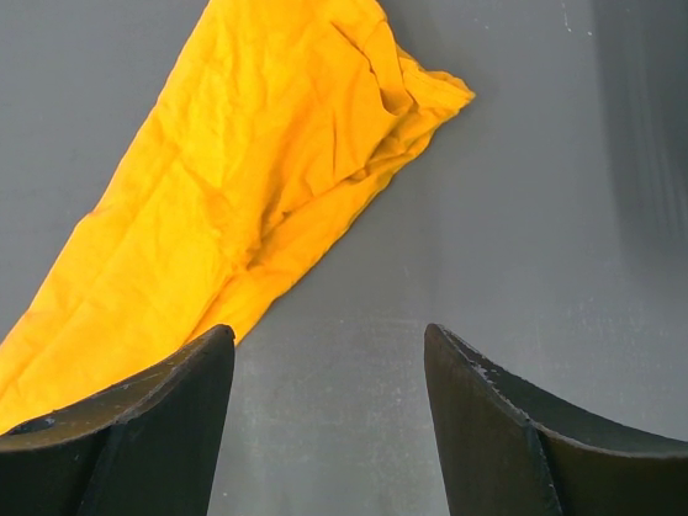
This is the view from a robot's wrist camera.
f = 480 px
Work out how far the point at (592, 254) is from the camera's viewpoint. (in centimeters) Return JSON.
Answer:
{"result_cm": 29.7}
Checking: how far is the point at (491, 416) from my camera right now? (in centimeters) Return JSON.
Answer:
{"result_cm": 8.7}
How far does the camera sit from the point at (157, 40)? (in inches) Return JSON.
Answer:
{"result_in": 15.4}
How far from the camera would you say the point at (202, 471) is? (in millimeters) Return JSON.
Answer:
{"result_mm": 112}
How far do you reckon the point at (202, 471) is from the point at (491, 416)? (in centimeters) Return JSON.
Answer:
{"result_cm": 6.8}
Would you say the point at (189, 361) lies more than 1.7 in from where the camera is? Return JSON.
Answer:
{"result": true}
